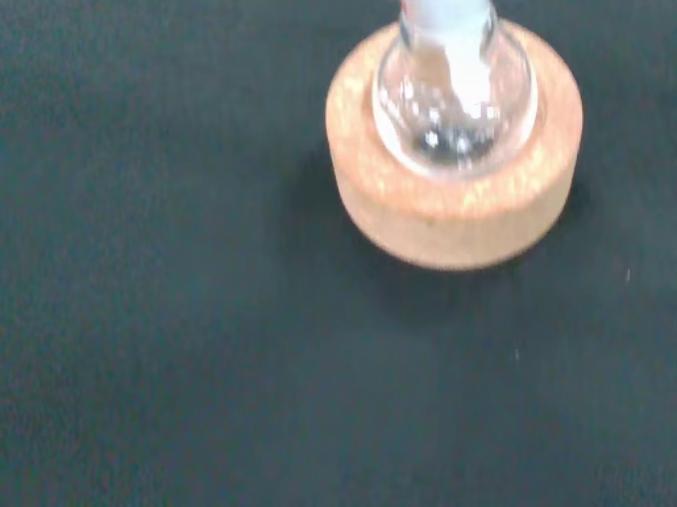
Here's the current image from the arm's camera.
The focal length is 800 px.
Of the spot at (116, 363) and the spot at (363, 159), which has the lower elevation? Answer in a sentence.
The spot at (116, 363) is lower.

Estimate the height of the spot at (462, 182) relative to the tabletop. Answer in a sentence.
It's 0.031 m up.

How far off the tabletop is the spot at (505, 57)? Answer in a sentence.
Its height is 0.051 m.

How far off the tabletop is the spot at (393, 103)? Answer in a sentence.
It's 0.040 m up.

